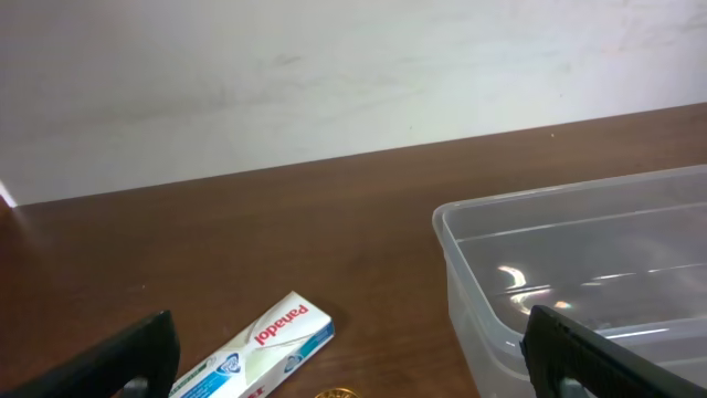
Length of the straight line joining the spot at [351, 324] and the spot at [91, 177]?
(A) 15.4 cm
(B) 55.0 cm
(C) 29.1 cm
B
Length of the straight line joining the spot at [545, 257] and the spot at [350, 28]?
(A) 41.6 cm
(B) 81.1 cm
A
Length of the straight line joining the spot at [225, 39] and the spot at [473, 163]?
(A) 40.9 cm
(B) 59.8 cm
A
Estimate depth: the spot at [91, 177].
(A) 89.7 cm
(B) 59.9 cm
B
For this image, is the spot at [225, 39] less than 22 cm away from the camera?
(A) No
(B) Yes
A
